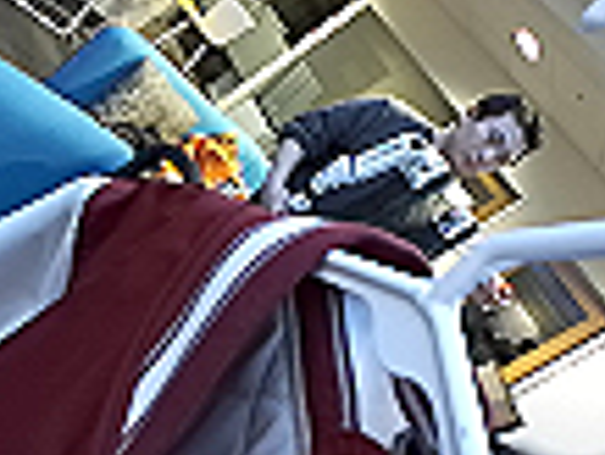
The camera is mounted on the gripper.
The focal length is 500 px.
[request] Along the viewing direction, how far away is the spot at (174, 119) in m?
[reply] 1.87
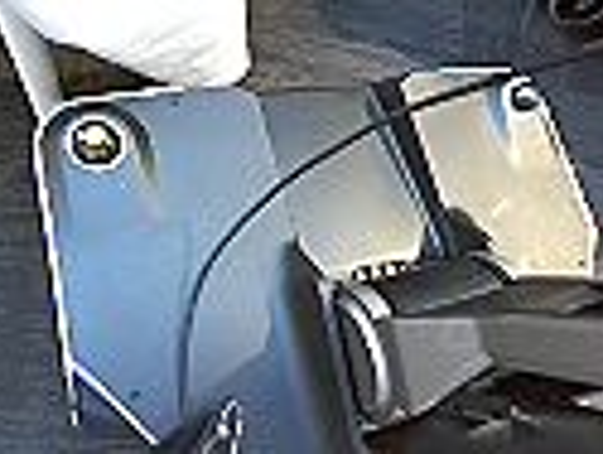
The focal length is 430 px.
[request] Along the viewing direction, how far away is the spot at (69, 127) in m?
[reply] 0.39
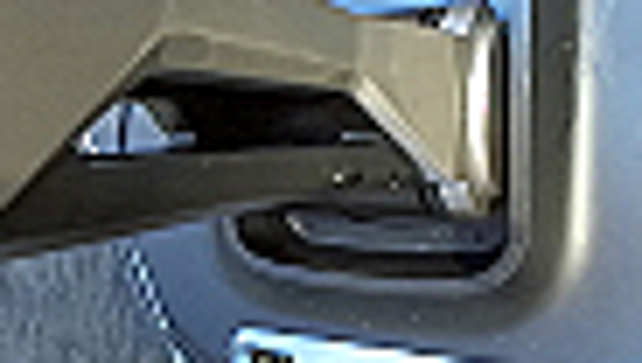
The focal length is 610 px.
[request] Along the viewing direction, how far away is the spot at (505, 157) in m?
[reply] 0.36
